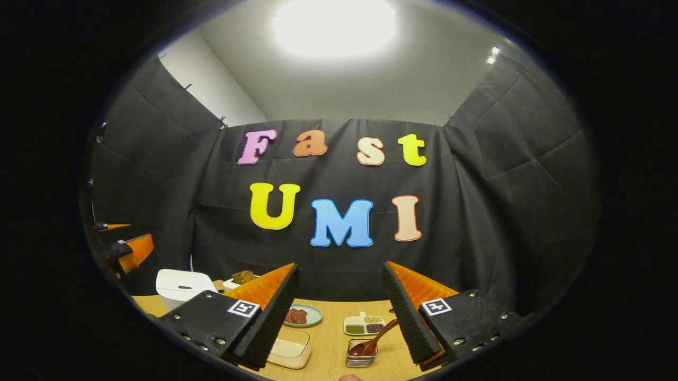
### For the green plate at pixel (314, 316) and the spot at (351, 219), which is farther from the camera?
spot at (351, 219)

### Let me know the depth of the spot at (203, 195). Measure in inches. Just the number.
35.7

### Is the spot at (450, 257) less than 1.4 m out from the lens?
yes

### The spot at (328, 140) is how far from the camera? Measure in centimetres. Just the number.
115.4

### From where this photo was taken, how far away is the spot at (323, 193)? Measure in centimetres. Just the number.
101.2

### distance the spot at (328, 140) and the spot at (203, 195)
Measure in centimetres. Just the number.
101.5

